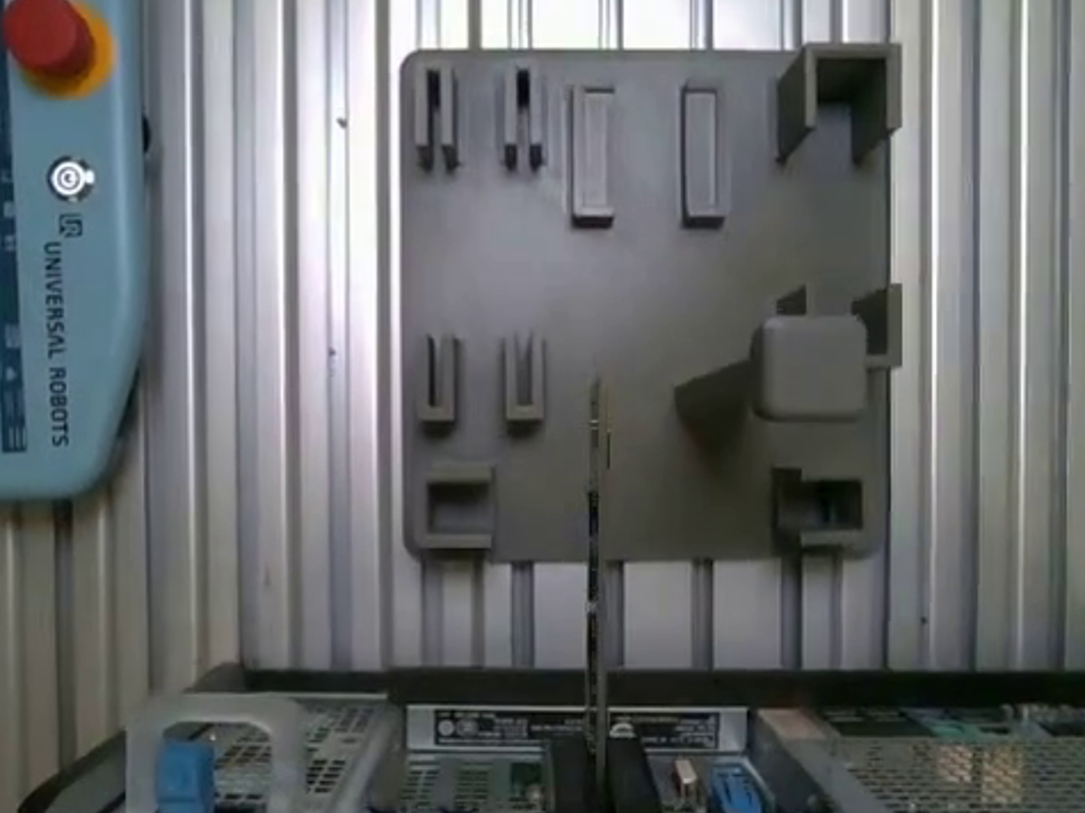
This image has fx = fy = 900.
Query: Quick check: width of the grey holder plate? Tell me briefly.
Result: 200 mm wide.
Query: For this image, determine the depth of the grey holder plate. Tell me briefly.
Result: About 382 mm from the camera.
